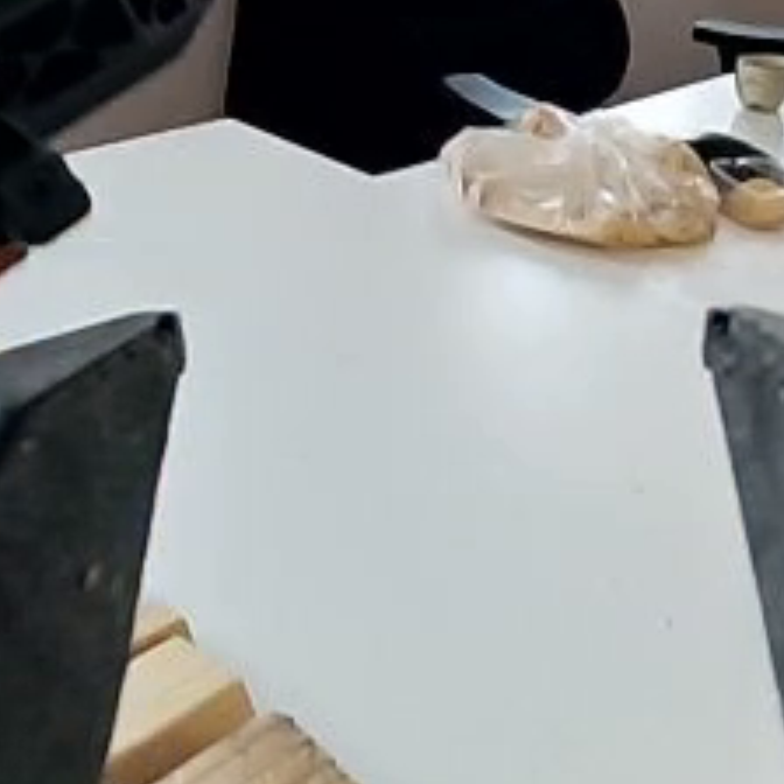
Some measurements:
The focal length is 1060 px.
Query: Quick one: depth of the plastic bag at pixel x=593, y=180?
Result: 723 mm
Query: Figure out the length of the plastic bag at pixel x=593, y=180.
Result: 195 mm
